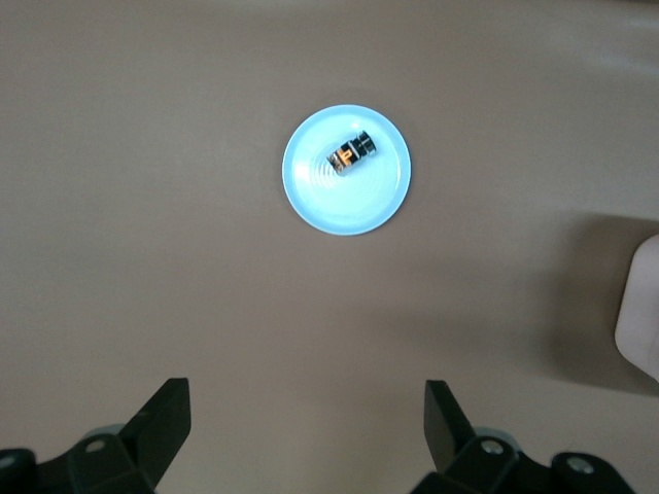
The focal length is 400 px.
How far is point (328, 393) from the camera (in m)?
0.64
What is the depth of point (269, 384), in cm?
64.2
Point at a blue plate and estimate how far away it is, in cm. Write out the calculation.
Pixel: (348, 203)
Edges: (346, 105), (346, 235)
Span in the image = 235 − 105 = 130 px
Real span ≈ 18.7 cm
Distance = focal length × real span / span in the image = 400 × 18.7 / 130 = 57.5 cm
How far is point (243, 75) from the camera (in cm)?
59.2
